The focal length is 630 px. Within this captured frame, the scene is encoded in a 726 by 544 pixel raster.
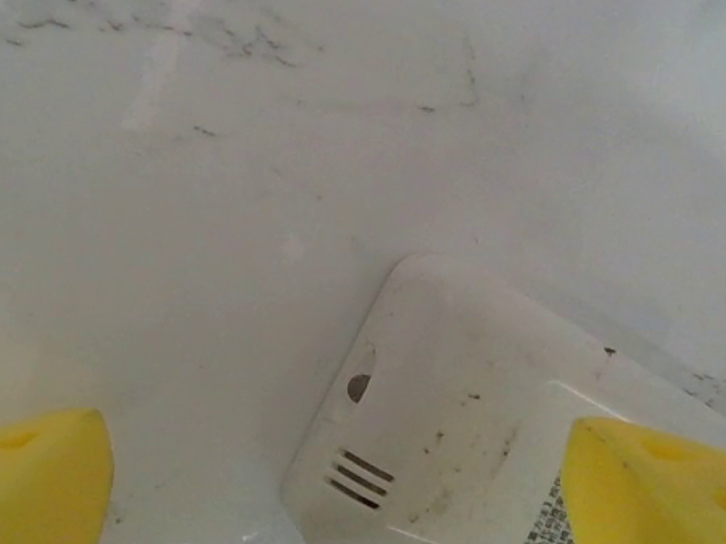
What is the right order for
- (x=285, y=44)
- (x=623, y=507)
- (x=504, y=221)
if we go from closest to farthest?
(x=623, y=507) → (x=285, y=44) → (x=504, y=221)

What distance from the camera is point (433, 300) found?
0.105 m

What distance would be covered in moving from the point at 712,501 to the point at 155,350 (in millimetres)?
77

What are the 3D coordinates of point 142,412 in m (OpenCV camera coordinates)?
(-0.035, 0.022, 0.098)

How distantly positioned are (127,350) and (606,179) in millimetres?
97

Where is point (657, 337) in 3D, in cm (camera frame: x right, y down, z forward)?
(6.3, 1.4, 13.9)

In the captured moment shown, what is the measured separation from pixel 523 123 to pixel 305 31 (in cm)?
4.5

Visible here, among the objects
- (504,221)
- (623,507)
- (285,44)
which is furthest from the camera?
(504,221)

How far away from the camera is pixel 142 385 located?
9.8 cm

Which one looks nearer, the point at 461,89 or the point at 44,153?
the point at 44,153

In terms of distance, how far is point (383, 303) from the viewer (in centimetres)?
11.0

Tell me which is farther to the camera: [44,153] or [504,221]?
[504,221]

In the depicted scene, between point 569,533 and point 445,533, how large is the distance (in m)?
0.025

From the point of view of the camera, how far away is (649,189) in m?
0.134

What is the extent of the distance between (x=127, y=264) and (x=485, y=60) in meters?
0.072

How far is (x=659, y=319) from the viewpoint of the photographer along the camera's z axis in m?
0.138

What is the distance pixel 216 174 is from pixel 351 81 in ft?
0.092

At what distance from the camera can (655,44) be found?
0.130m

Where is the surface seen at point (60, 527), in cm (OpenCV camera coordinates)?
(-3.9, 3.3, 8.0)

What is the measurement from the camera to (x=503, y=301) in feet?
0.351

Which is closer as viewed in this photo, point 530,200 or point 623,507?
point 623,507

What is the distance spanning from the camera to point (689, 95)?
0.443ft

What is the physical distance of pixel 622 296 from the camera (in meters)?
0.134
